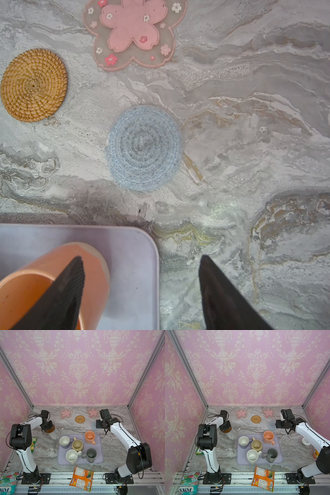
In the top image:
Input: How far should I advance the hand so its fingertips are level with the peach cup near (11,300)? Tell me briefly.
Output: 4.0 cm in the pointing direction.
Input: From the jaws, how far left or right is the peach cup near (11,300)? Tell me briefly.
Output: Should be 12.3 cm to the left.
